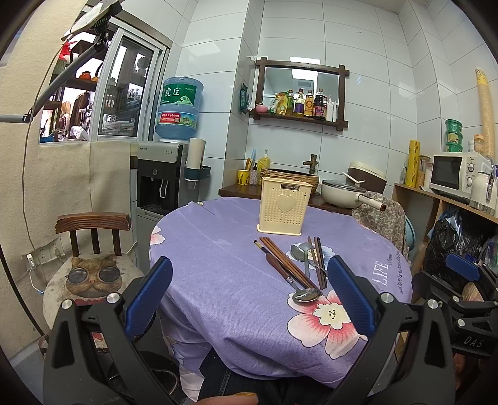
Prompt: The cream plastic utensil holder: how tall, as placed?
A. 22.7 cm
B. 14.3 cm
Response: B. 14.3 cm

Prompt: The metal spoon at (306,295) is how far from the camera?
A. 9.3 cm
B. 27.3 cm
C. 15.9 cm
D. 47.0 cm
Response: B. 27.3 cm

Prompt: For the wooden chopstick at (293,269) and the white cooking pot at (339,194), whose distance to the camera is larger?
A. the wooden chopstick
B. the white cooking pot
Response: B. the white cooking pot

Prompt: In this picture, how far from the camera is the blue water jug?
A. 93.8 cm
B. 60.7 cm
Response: A. 93.8 cm

